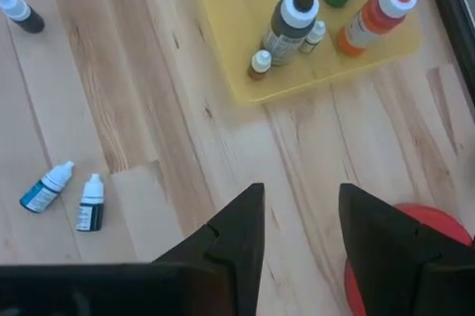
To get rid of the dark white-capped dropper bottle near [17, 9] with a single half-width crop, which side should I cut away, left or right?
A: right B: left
B
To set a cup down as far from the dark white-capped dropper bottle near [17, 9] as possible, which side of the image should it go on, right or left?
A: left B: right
B
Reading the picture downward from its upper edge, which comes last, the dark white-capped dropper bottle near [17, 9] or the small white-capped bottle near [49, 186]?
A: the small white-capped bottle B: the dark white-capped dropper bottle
A
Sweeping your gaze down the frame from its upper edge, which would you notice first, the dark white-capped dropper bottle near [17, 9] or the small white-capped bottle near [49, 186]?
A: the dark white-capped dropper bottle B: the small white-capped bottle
A
